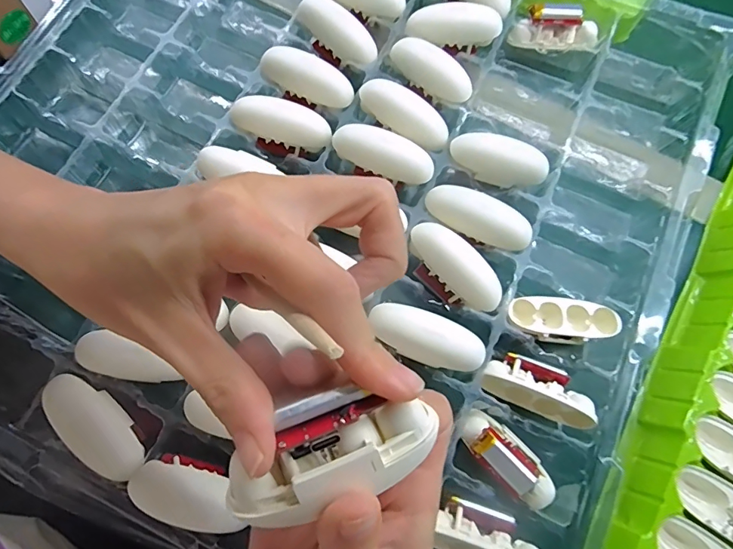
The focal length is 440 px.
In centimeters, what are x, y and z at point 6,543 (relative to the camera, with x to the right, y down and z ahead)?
(-18.4, 13.8, 20.8)

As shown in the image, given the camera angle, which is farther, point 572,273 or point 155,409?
point 572,273

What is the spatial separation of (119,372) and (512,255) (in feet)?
0.802

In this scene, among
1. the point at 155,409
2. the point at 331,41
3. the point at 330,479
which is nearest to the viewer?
the point at 330,479

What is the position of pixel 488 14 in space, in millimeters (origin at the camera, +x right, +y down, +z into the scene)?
(85, -186, 325)

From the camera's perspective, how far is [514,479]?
0.802 ft

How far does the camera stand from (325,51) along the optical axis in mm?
324

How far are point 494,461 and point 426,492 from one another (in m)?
0.104

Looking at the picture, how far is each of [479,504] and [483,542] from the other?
20 mm

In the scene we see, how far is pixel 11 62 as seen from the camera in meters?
0.277

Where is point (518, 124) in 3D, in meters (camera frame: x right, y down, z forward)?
(0.118, -0.117, 0.358)

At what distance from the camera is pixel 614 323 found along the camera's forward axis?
0.278 metres

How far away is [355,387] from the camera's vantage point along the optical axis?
12.6 centimetres

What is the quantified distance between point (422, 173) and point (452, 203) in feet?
0.100

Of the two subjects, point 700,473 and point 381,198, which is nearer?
point 381,198

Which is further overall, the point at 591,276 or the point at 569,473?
the point at 591,276

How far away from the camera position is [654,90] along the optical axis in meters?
0.354

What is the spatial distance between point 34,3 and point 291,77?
21.1 cm

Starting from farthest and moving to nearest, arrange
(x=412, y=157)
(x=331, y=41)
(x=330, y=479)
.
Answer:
(x=331, y=41), (x=412, y=157), (x=330, y=479)

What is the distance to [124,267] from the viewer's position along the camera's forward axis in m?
0.121

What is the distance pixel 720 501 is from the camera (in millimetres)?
266

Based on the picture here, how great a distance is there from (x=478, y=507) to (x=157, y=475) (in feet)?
0.563

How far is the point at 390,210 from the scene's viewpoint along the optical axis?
0.468ft
